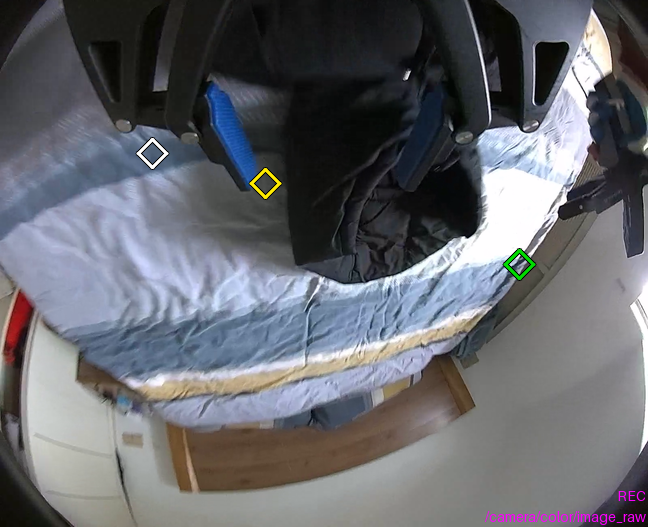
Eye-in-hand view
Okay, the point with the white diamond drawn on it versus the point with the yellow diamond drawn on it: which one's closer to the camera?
The point with the white diamond drawn on it.
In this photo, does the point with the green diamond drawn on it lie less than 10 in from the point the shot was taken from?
No.
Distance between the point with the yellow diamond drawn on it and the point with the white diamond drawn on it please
Around 5.9 in.
